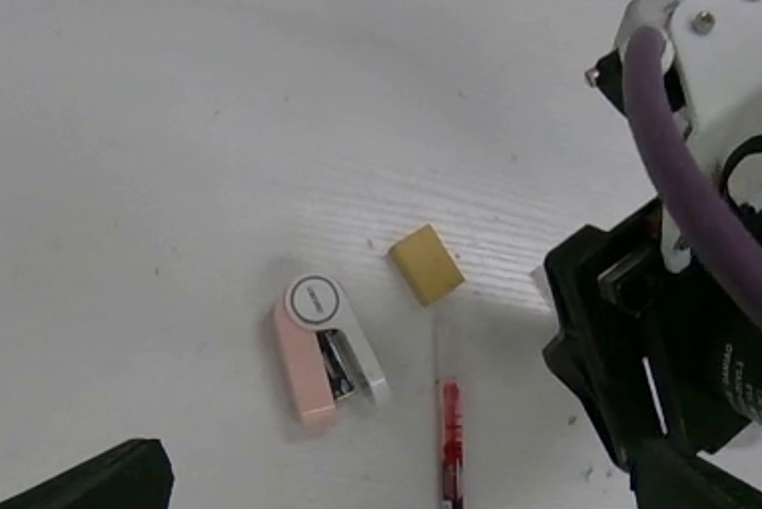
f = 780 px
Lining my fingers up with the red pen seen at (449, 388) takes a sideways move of 1.5cm right.
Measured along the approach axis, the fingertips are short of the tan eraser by 18.9cm.
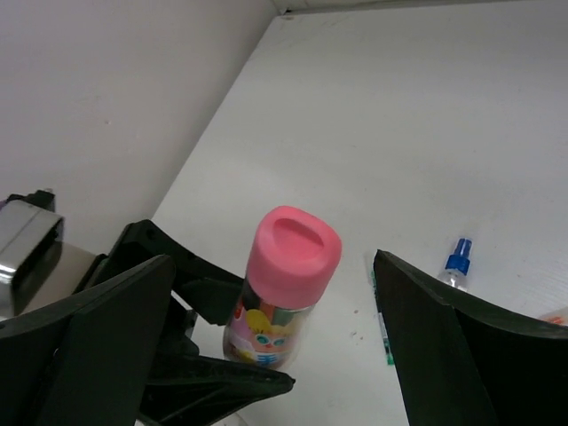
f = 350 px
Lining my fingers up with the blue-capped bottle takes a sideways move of 18.8cm right.
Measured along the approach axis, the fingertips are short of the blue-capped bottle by 11.1cm.
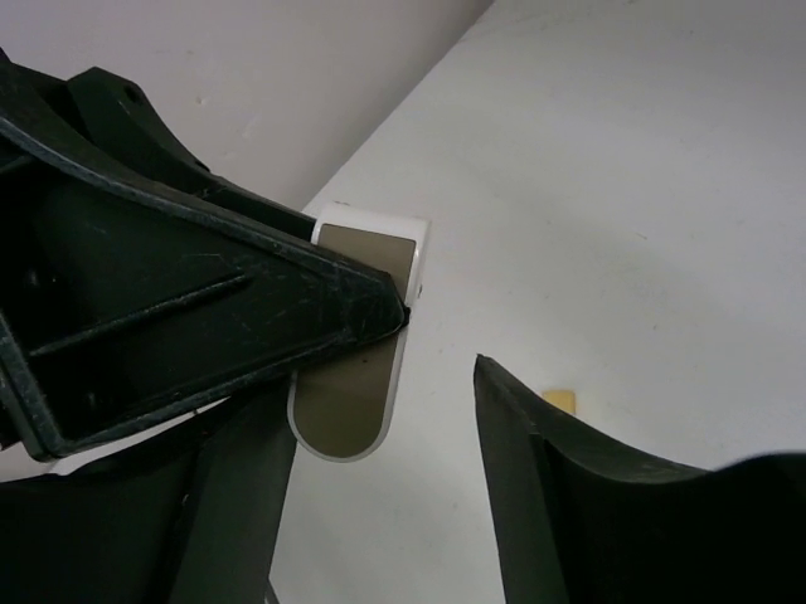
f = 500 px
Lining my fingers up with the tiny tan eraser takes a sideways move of 12.1cm right.
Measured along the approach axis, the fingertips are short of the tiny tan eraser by 9.6cm.
